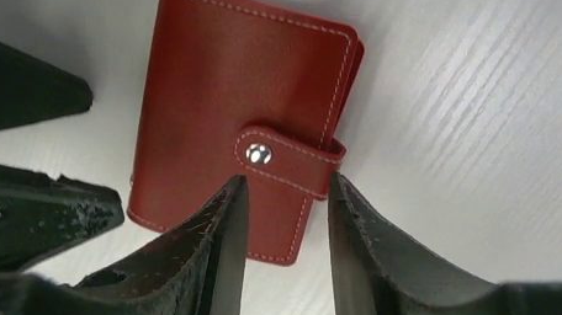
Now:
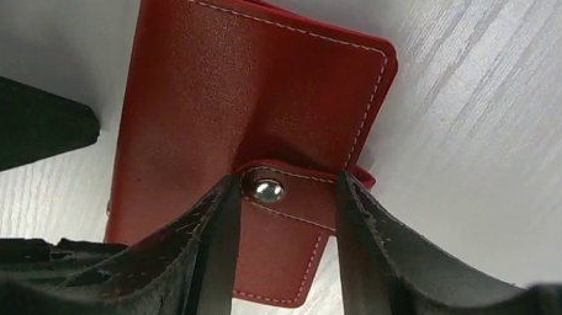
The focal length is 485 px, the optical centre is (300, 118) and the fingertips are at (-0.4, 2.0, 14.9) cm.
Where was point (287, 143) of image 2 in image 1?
[275, 110]
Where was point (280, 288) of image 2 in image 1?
[274, 246]
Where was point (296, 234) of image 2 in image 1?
[285, 195]
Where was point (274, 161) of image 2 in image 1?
[263, 128]
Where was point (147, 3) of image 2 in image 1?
[164, 4]
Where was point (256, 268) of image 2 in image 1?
[253, 227]
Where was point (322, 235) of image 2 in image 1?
[307, 198]
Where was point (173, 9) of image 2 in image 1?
[184, 9]
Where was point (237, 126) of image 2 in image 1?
[233, 95]
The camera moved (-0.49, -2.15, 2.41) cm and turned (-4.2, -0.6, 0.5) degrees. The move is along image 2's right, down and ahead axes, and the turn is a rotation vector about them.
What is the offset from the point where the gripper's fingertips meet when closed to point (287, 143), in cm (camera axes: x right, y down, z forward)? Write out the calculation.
In image 1: (275, 110)
Lens distortion: small
Corrected for the turn = (275, 110) rotated by (4.2, 0.6, -0.5) degrees = (280, 75)
Parallax in y = 75 - 143 = -68 px
Pixels from centre = 75 - 118 = -43 px
Depth = (focal length × move down - pixels from centre × move ahead) / parallax = (485 × (-2.15) - (-43) × 2.41) / (-68) = (-1042.75 - (-103.63)) / (-68) = -939.12 / (-68) = 13.8 cm
Right of the camera = (x - centre x) × depth / focal length = (287 - 300) × 13.8 / 485 = -0.4 cm
Down from the camera = (y - centre y) × depth / focal length = (143 - 118) × 13.8 / 485 = 0.7 cm
Offset = (right, down, depth) - fingertips = (-0.4, 0.7, 13.8) - (-0.4, 2.0, 14.9) = (0.0, -1.3, -1.1) cm
Between the fingers? maybe
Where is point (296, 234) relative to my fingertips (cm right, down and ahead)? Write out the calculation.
In image 1: (285, 195)
Lens distortion: small
Corrected for the turn = (285, 195) rotated by (4.2, 0.6, -0.5) degrees = (291, 159)
Parallax in y = 159 - 234 = -75 px
Pixels from centre = 159 - 118 = 41 px
Depth = (focal length × move down - pixels from centre × move ahead) / parallax = (485 × (-2.15) - 41 × 2.41) / (-75) = (-1042.75 - 98.81) / (-75) = -1141.56 / (-75) = 15.2 cm
Right of the camera = (x - centre x) × depth / focal length = (296 - 300) × 15.2 / 485 = -0.1 cm
Down from the camera = (y - centre y) × depth / focal length = (234 - 118) × 15.2 / 485 = 3.6 cm
Offset = (right, down, depth) - fingertips = (-0.1, 3.6, 15.2) - (-0.4, 2.0, 14.9) = (0.3, 1.6, 0.3) cm
Between the fingers? maybe
